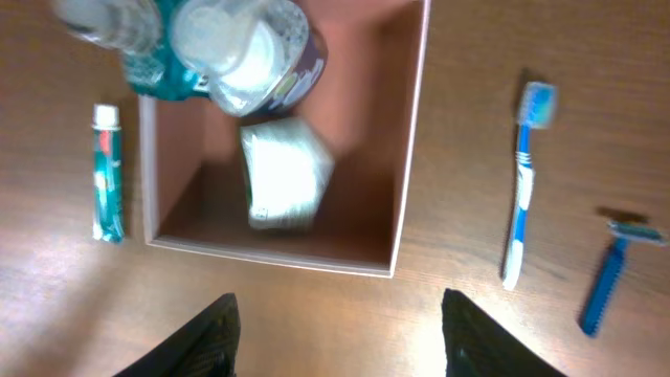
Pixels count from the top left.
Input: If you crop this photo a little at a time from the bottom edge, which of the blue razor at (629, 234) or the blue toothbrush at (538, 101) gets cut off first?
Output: the blue razor
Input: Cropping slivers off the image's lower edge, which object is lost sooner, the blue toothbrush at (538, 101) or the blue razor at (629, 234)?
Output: the blue razor
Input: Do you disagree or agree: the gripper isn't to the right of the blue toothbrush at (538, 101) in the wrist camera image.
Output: agree
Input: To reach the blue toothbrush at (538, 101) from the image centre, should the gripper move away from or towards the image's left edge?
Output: away from
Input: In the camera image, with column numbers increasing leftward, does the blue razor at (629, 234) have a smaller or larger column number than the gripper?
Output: smaller
